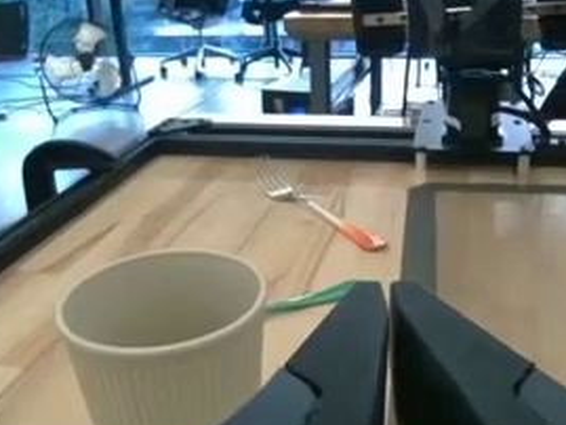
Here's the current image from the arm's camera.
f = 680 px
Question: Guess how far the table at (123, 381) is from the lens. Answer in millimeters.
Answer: 255 mm

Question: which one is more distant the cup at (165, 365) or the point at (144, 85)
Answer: The point at (144, 85)

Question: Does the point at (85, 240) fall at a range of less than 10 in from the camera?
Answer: Nope

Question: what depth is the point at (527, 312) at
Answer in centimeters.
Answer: 44.7 cm

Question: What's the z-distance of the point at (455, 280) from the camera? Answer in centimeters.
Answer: 49.4 cm

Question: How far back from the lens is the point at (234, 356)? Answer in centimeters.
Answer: 26.6 cm

